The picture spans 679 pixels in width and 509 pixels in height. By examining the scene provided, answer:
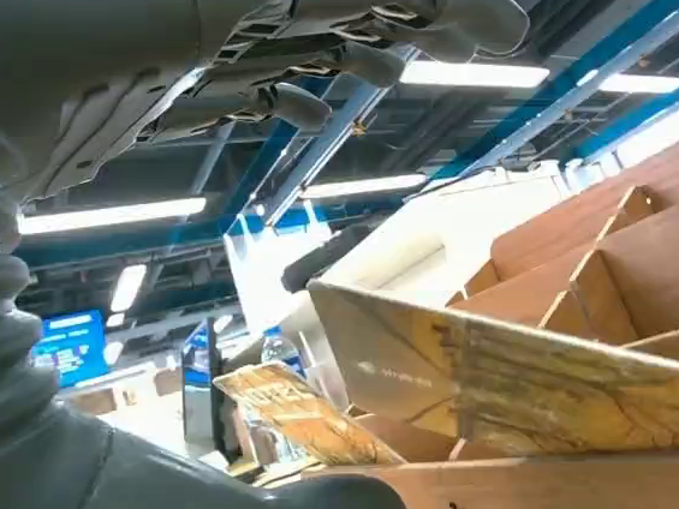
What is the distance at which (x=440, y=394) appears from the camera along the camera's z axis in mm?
92

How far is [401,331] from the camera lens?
0.08 m

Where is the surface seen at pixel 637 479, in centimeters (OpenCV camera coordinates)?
(4.9, 3.8, 8.0)

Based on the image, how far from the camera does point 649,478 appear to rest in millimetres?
78

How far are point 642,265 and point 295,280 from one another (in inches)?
25.11

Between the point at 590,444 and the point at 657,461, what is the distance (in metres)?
0.01

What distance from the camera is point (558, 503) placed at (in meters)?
0.10

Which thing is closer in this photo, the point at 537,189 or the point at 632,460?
the point at 632,460

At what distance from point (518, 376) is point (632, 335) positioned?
121mm

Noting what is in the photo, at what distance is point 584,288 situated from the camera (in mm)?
165

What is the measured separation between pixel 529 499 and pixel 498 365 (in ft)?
0.15

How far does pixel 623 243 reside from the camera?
0.551ft

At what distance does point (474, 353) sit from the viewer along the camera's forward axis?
7.5cm

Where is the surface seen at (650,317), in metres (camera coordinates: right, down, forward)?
(0.106, 0.022, 0.165)

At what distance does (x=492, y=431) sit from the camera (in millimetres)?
98

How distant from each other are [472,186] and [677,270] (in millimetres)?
362

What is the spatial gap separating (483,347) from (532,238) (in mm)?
189

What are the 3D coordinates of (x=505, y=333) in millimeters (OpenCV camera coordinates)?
(22, 10, 66)

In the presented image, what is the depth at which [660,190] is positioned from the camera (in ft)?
0.62
